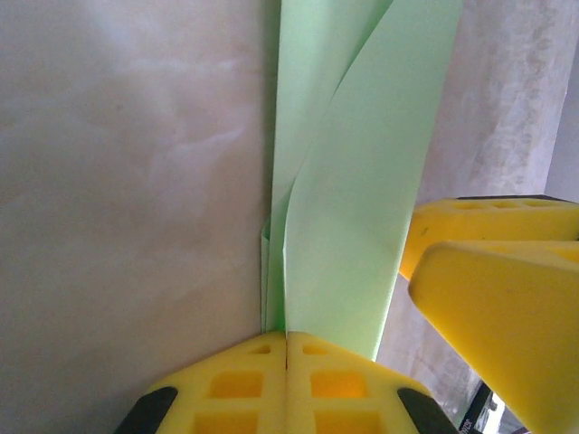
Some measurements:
<question>Need depth of the spot at pixel (372, 17) from the camera. Answer in inches. No need to be exact.</question>
<answer>4 in.</answer>
<question>How far is the spot at pixel (118, 23) from me, looking through this camera? Answer in inches. No need to be exact.</question>
<answer>2 in.</answer>
<question>How much distance separates the camera from the spot at pixel (303, 256)? Answer in inches. No need to be exact.</question>
<answer>4 in.</answer>
<question>Tell me the distance between the spot at pixel (372, 17) and the spot at pixel (577, 245). Answer in inches. No need to be exact.</question>
<answer>3 in.</answer>
